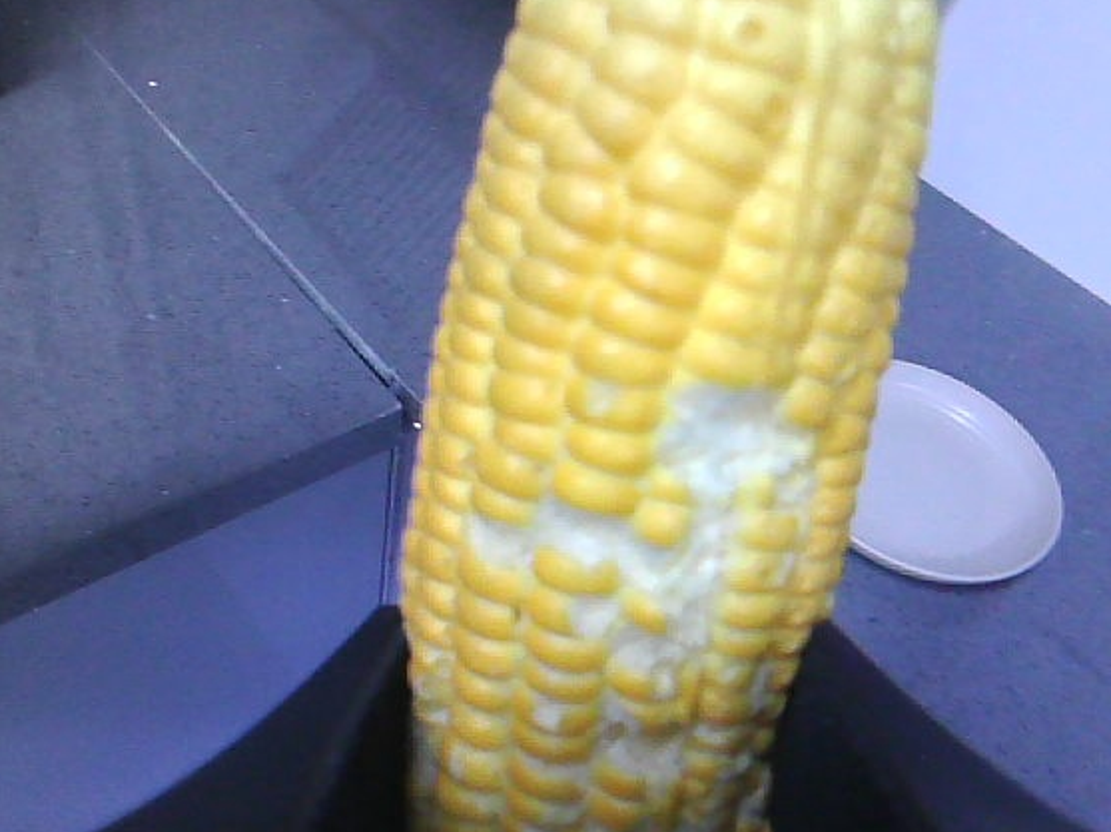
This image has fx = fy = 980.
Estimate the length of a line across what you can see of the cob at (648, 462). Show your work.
Actual size ≈ 4.3 cm
Edges: (424, 424), (853, 498)
Size in the image = √((853 − 424)² + (498 − 424)²) = 435 px
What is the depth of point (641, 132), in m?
0.080
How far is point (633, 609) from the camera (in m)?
0.090
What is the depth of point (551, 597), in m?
0.090
